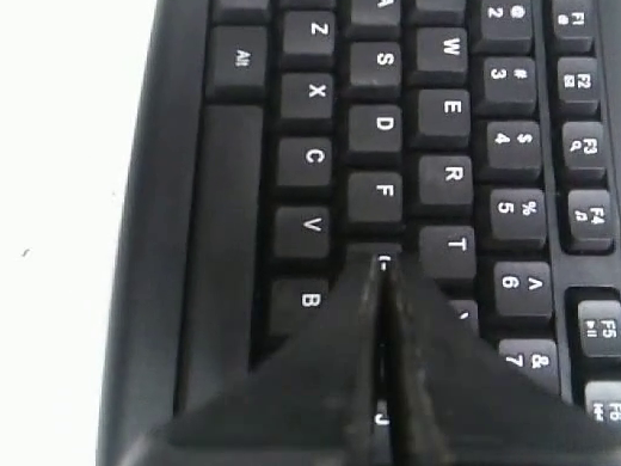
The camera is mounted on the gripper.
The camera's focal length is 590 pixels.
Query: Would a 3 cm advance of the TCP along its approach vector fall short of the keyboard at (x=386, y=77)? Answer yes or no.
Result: yes
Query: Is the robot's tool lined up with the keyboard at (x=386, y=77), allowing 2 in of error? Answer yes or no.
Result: yes
